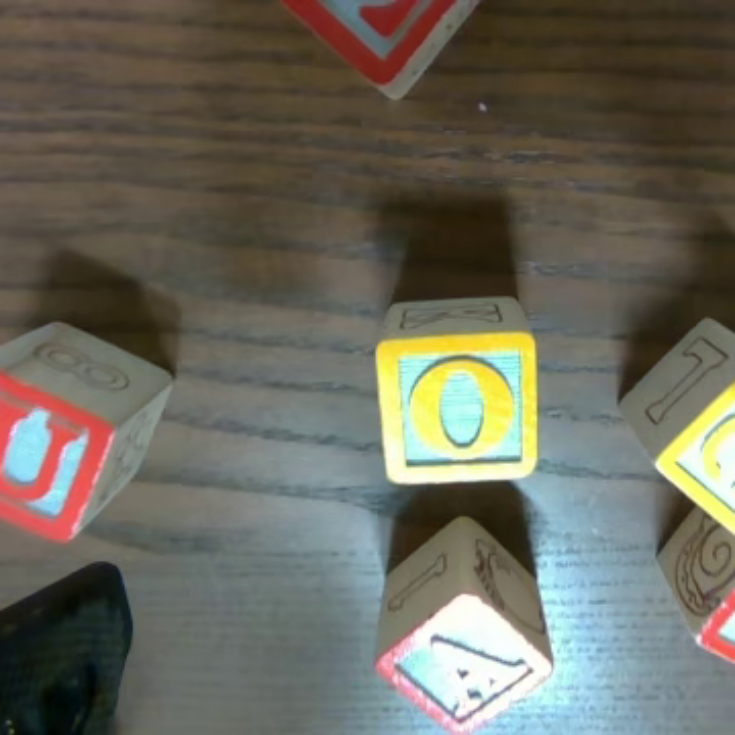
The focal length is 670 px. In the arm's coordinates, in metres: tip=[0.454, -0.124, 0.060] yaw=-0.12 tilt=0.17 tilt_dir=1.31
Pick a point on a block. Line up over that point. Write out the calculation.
Block: at (60, 399)
Spot straight below the gripper: (439, 488)
Error right in the picture: about -0.072 m
Error up in the picture: about 0.018 m
Picture right, in the arm's axes = (cos(yaw), sin(yaw)) = (cos(-0.12), sin(-0.12)) = (0.993, -0.120)
Picture up, in the arm's axes = (-sin(yaw), cos(yaw)) = (0.120, 0.993)
Move = error right * picture right + error up * picture up = -0.072 * (0.993, -0.120) + 0.018 * (0.120, 0.993) = (-0.069, 0.027) m
Goal = tip + move = (0.454, -0.124) + (-0.069, 0.027) = (0.385, -0.097) m
Length of the move = sqrt((-0.069)^2 + 0.027^2) = 0.074 m
Already lined up (within 0.02 m)? 0.074 >= 0.02, so no
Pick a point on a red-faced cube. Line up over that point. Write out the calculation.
Red-faced cube: at (725, 574)
Spot straight below the gripper: (439, 488)
Error right in the picture: about 0.062 m
Error up in the picture: about -0.023 m
Picture right, in the arm's axes = (cos(yaw), sin(yaw)) = (cos(-0.12), sin(-0.12)) = (0.993, -0.120)
Picture up, in the arm's axes = (-sin(yaw), cos(yaw)) = (0.120, 0.993)
Move = error right * picture right + error up * picture up = 0.062 * (0.993, -0.120) + (-0.023) * (0.120, 0.993) = (0.059, -0.030) m
Goal = tip + move = (0.454, -0.124) + (0.059, -0.030) = (0.513, -0.154) m
Length of the move = sqrt(0.059^2 + (-0.030)^2) = 0.066 m
Already lined up (within 0.02 m)? 0.066 >= 0.02, so no
